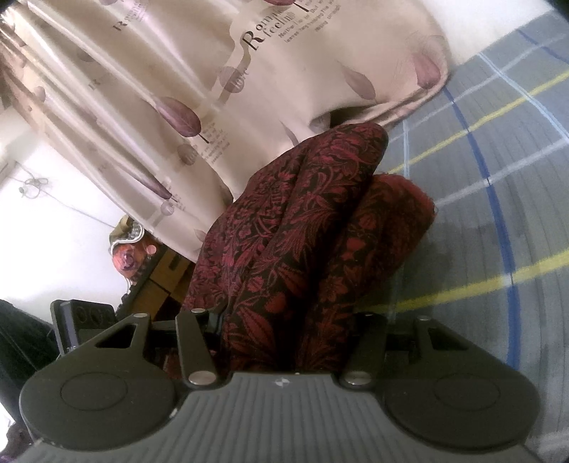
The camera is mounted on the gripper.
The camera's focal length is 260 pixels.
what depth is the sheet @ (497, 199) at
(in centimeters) ~16.2 centimeters
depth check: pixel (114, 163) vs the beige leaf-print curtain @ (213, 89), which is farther Pixel (114, 163)
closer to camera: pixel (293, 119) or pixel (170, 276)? Pixel (293, 119)
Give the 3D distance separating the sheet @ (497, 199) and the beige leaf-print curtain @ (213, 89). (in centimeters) ~67.5 centimeters
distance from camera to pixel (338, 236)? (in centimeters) ~8.3 centimeters
